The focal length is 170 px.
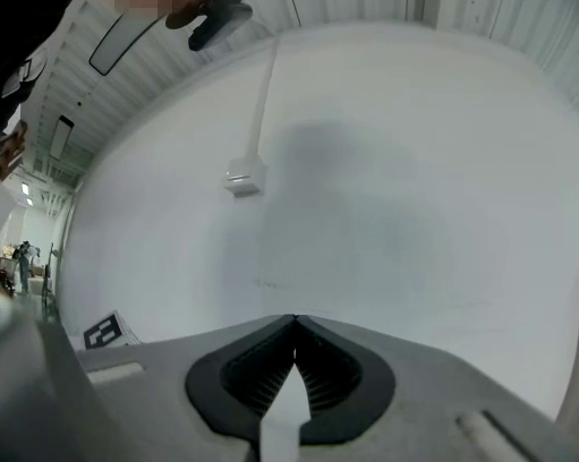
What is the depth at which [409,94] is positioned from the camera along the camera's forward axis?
0.36 metres

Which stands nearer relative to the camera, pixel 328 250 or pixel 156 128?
pixel 328 250

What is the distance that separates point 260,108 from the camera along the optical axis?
51.4cm

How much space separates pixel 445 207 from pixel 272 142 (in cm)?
45.6

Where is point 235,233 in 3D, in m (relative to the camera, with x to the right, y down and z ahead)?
(-0.134, 0.007, 0.414)

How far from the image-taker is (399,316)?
0.26m

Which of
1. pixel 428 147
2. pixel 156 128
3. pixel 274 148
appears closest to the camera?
pixel 428 147

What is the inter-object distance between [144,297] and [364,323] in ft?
2.24

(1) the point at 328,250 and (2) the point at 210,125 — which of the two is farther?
(2) the point at 210,125

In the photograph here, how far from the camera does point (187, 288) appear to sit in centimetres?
42.5

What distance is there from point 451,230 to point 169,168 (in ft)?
3.00

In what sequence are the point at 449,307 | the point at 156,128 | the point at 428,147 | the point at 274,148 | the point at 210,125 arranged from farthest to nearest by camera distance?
the point at 156,128 > the point at 210,125 > the point at 274,148 > the point at 428,147 > the point at 449,307

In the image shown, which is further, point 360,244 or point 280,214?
point 280,214

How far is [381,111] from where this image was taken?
37.0 cm

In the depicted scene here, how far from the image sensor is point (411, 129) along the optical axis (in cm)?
33.2

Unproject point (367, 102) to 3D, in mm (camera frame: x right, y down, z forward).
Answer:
(216, -366, 390)

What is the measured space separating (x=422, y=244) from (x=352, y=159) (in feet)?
0.78

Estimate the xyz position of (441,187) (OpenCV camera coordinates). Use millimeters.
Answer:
(322, -95, 283)

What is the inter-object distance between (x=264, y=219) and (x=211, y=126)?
486 mm

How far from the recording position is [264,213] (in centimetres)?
40.1

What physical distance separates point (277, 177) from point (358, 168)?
0.20 m

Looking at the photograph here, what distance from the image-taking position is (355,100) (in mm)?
405

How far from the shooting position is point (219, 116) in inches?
22.92
